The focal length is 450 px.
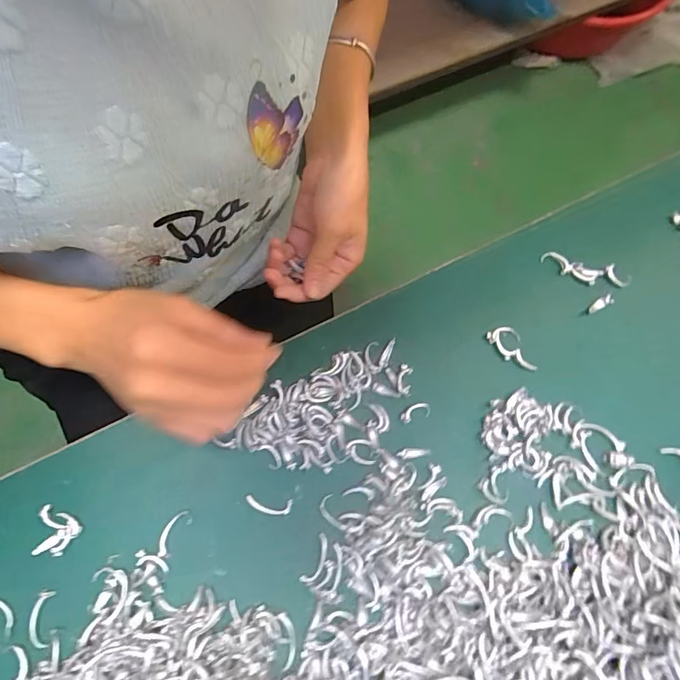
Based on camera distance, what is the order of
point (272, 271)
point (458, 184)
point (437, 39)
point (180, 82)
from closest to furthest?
point (180, 82)
point (272, 271)
point (437, 39)
point (458, 184)

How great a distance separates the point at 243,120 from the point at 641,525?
1.130ft

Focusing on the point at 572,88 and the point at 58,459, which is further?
the point at 572,88

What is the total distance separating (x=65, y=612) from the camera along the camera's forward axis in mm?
262

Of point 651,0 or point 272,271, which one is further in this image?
point 651,0

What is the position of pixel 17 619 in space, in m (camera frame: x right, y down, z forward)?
(-0.194, 0.167, 0.257)

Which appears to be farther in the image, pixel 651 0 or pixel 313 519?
pixel 651 0

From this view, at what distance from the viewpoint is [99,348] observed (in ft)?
0.770

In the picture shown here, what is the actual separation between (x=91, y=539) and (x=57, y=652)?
0.203 ft

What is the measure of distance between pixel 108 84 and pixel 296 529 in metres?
0.266

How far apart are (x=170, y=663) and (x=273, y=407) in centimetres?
15.7

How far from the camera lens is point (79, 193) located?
19.6 cm

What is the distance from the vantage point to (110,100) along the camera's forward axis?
0.184 metres

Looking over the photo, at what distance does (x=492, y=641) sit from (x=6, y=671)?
0.284 metres

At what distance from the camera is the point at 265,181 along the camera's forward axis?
0.265 m

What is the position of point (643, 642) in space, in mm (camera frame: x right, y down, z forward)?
(169, 171, 280)

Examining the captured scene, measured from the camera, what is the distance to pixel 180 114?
0.667 feet

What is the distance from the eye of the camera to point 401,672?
0.910 feet

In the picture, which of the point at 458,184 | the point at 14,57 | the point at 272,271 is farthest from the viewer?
the point at 458,184

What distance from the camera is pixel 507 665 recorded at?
27.6 centimetres

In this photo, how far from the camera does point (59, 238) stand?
21.5 centimetres

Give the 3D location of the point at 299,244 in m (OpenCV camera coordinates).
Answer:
(-0.036, -0.079, 0.368)

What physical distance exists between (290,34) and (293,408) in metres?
0.215
